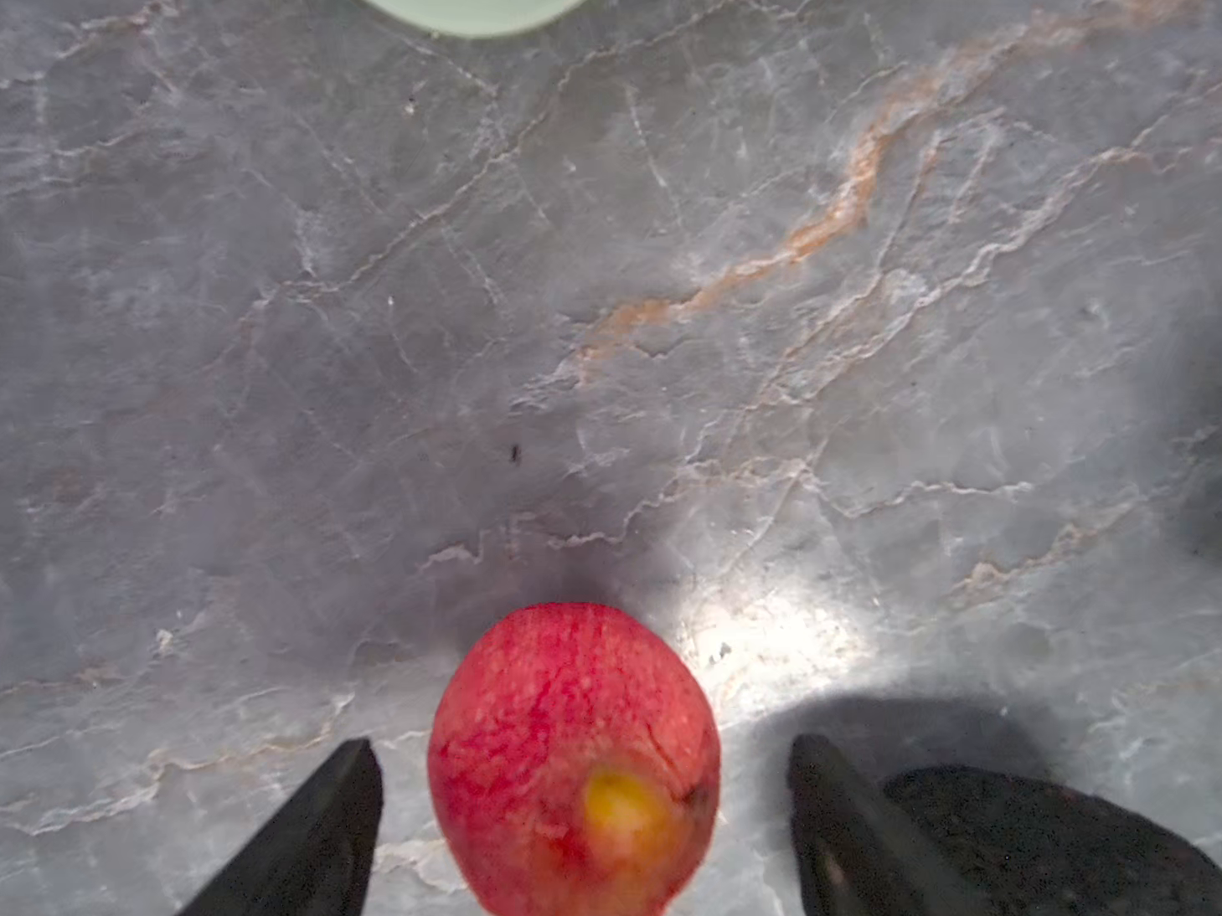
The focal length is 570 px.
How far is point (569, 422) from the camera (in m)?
0.13
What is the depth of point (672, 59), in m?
0.13
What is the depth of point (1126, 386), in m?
0.14
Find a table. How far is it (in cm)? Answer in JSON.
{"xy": [195, 307], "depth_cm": 12.7}
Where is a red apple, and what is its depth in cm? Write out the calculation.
Pixel: (576, 793)
Endpoints: (456, 672), (690, 878)
Span in the image = √((690 - 456)² + (878 - 672)²) = 312 px
Actual span ≈ 5.5 cm
Distance = focal length · actual span / span in the image = 570 · 5.5 / 312 = 10.0 cm
